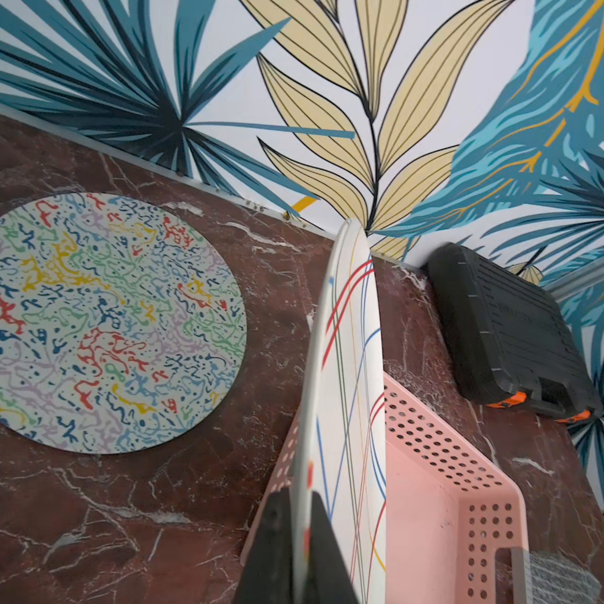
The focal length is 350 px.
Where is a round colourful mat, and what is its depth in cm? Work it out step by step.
Location: (95, 321)
Edges: (85, 453), (103, 194)
Span in the image = √((103 − 85)² + (453 − 194)²) = 260 px
Physical span ≈ 24.9 cm
Depth = focal length × physical span / span in the image = 350 × 24.9 / 260 = 33.5 cm
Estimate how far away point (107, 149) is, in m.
0.430
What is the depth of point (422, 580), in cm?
39.0
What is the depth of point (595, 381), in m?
0.751
